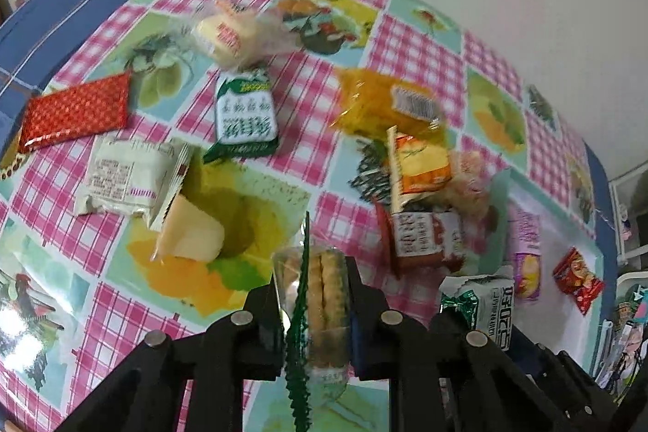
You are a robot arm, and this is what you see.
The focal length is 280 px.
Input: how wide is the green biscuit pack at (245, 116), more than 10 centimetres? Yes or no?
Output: No
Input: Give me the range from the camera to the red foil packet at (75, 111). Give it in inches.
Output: Approx. 6.4 inches
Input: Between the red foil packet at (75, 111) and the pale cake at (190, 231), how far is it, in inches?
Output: Approx. 6.1 inches
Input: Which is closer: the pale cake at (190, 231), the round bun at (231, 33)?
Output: The pale cake
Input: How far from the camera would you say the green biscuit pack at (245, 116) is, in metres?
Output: Approx. 0.182 metres
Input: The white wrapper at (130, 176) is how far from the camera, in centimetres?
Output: Approx. 15.6 centimetres
